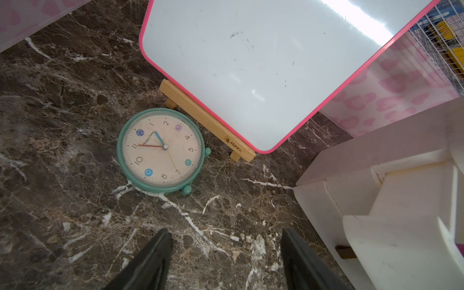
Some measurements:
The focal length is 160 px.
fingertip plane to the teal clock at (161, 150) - 0.151 metres
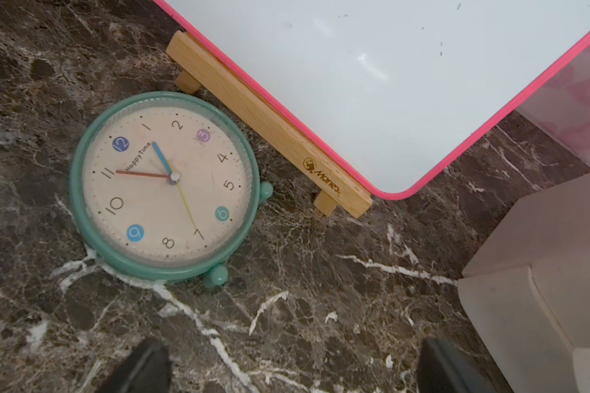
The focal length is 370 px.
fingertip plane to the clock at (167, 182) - 0.154 metres
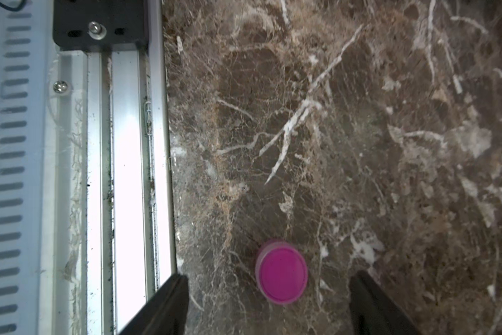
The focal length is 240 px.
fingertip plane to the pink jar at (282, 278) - 0.040 metres
